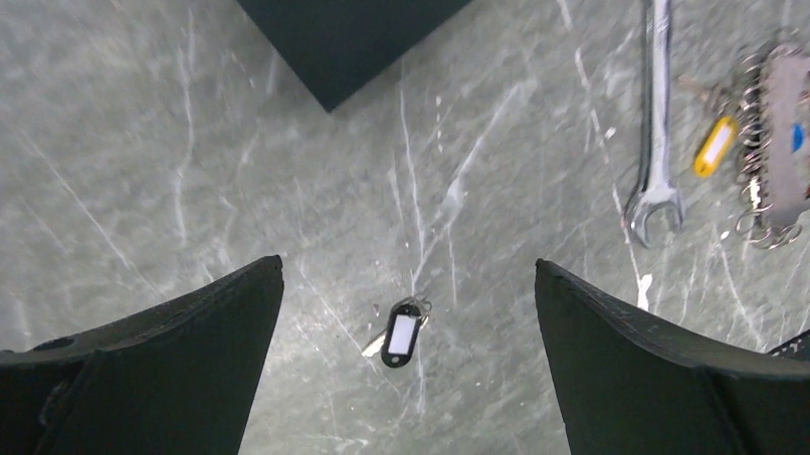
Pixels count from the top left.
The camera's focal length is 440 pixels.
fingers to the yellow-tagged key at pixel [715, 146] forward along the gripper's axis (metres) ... 0.169
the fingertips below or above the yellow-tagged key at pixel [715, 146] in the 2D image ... below
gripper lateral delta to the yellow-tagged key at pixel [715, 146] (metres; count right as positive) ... +0.225
